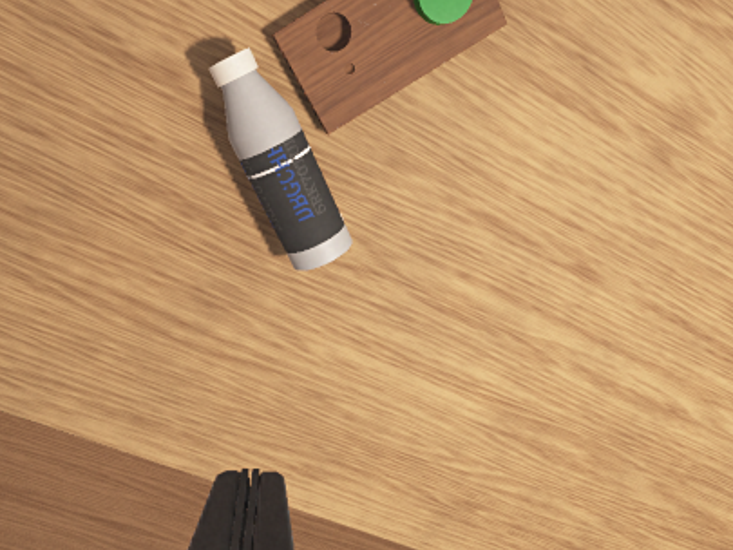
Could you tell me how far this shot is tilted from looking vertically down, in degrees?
about 22°
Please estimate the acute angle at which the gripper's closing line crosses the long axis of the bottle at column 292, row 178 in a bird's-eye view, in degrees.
about 64°
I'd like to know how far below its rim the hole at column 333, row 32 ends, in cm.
about 1 cm
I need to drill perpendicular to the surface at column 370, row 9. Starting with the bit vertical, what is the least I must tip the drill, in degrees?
about 0°
